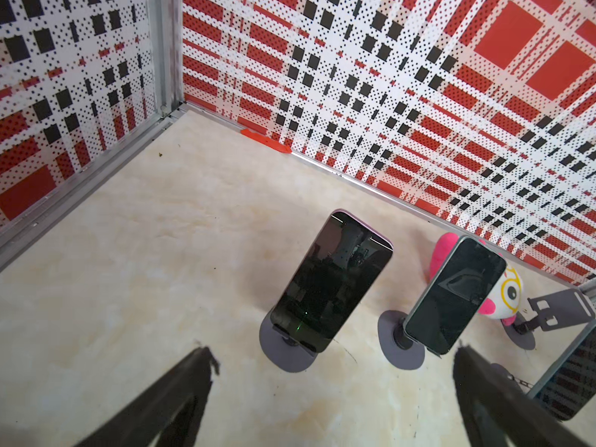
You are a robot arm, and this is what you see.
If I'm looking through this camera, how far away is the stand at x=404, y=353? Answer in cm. 39 cm
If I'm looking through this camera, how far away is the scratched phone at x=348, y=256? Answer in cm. 25 cm
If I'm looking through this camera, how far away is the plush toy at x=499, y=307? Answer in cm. 46 cm
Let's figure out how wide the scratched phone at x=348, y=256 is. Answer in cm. 7 cm
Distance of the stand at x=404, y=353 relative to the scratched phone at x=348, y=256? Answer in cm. 23 cm
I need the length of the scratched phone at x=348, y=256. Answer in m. 0.15 m
